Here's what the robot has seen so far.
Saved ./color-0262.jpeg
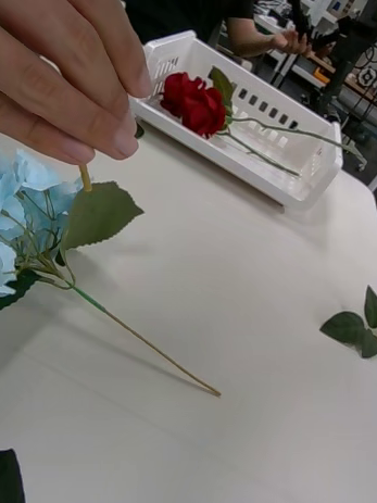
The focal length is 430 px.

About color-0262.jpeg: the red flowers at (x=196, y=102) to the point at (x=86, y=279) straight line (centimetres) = 45
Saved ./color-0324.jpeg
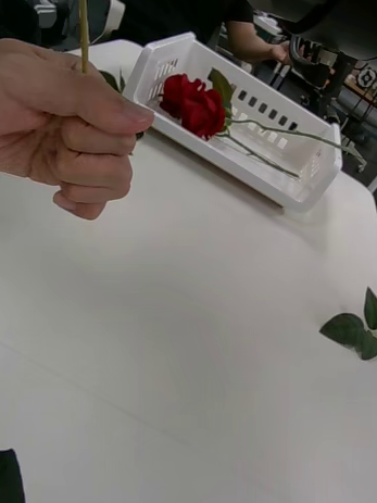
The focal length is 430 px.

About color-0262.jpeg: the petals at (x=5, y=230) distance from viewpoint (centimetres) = 33
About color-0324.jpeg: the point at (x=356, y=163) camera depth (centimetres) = 394
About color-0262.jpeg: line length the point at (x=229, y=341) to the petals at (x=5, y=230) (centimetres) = 24
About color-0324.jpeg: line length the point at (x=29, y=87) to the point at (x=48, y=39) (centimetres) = 251
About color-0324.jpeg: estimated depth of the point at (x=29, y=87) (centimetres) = 22
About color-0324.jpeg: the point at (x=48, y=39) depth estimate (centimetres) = 238
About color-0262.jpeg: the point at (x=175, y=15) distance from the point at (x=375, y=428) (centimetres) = 143
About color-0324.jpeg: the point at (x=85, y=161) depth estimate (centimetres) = 25
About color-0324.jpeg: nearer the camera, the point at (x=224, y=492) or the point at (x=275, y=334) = point at (x=224, y=492)
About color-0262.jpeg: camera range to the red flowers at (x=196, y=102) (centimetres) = 75
